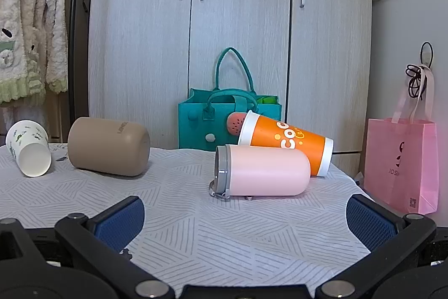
Camera-relative depth: does the teal bag at (203, 113) move closer or farther to get to the pink tumbler?
closer

Going by the photo, to move the white paper cup at (25, 138) to where the pink tumbler is, would you go right or left?
right

Considering only the vertical axis of the image, is the pink tumbler down or up from the teal bag at (203, 113)?
down

